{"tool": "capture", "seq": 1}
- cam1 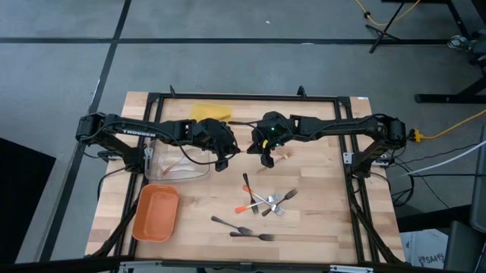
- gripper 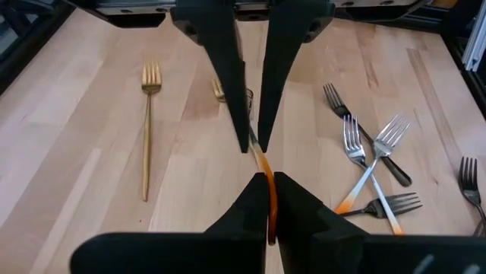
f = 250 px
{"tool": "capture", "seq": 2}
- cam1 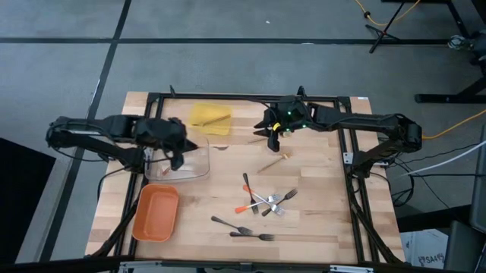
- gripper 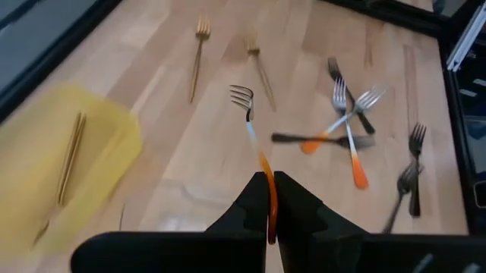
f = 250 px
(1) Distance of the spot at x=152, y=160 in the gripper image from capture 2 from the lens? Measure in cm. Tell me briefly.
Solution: 35 cm or so.
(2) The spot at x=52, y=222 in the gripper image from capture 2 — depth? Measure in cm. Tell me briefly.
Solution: It's 29 cm away.
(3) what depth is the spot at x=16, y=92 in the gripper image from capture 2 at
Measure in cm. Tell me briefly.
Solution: Roughly 35 cm from the viewpoint.
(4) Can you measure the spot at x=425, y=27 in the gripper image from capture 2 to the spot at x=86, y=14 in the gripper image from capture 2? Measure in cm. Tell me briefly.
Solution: approx 76 cm
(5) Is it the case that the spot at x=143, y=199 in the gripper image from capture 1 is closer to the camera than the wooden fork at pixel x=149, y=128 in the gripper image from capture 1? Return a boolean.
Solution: true
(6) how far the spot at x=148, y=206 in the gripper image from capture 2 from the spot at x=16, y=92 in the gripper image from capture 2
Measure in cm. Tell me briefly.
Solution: About 26 cm, straight-line.
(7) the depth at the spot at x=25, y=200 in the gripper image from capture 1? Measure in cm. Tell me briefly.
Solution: 26 cm.
